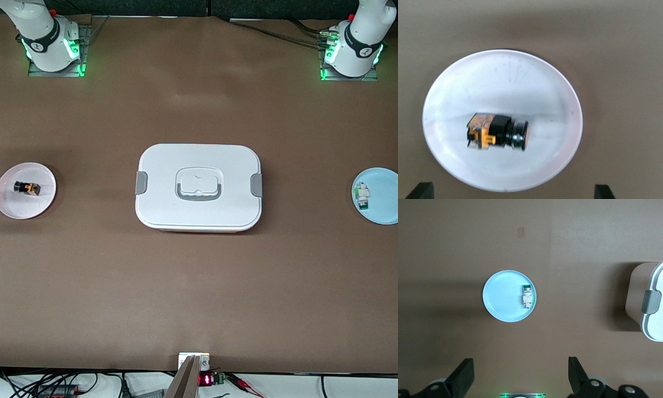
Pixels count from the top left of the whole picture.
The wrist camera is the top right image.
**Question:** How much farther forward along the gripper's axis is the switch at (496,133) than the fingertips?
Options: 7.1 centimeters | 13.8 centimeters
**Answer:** 13.8 centimeters

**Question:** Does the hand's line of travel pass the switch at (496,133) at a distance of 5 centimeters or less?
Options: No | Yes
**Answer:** Yes

